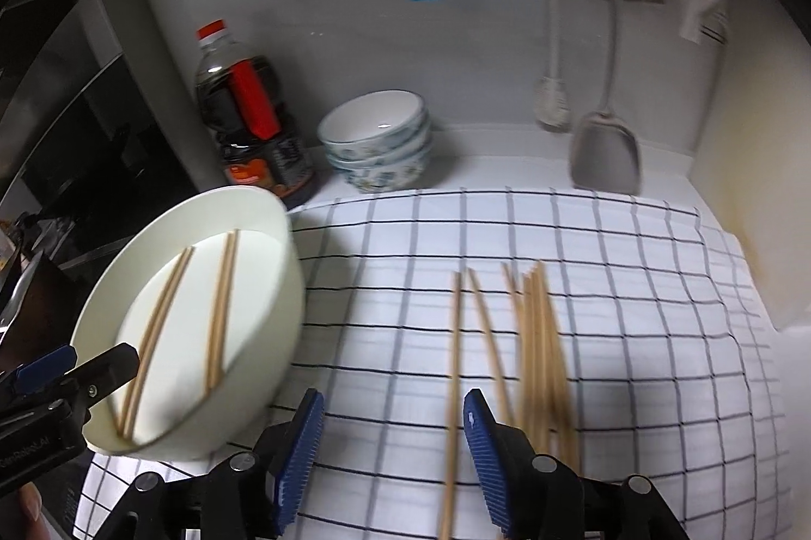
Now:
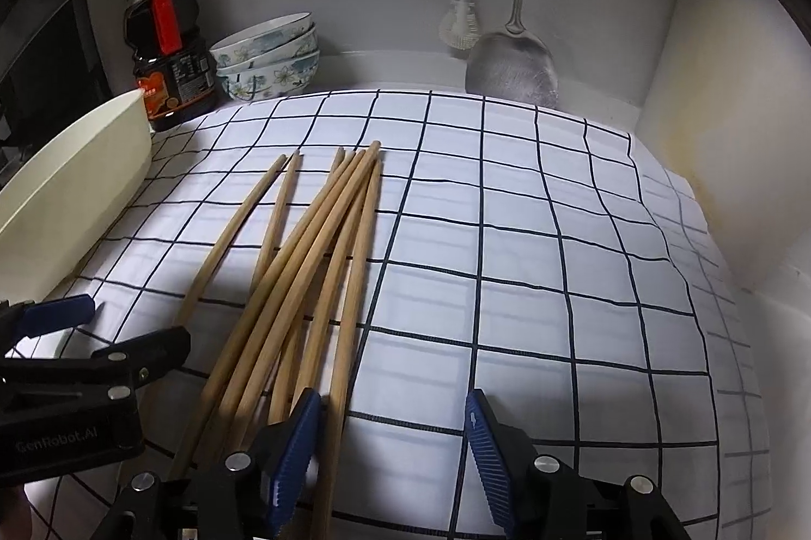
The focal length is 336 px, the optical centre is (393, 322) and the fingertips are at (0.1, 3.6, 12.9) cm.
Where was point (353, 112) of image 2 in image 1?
[497, 218]
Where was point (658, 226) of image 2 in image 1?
[722, 301]
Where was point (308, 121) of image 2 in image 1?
[457, 226]
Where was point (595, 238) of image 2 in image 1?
[687, 329]
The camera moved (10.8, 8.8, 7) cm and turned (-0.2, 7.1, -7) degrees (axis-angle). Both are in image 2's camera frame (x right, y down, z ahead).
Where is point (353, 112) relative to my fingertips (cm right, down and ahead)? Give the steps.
Same point in image 1: (497, 218)
Lens distortion: too large to triangulate
Depth ~ 24.6 cm
Right of the camera ~ -3.4 cm
Down from the camera ~ -17.9 cm
Offset = (right, down, depth) - fingertips = (-3.4, -17.9, 24.6) - (0.1, 3.6, 12.9) = (-3.5, -21.5, 11.7) cm
Between the fingers? no
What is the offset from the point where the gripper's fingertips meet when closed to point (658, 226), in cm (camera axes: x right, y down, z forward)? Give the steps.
Same point in image 1: (722, 301)
Lens distortion: too large to triangulate
Depth ~ 18.5 cm
Right of the camera ~ 19.8 cm
Down from the camera ~ -7.1 cm
Offset = (right, down, depth) - fingertips = (19.8, -7.1, 18.5) - (0.1, 3.6, 12.9) = (19.7, -10.7, 5.6) cm
Between the fingers? no
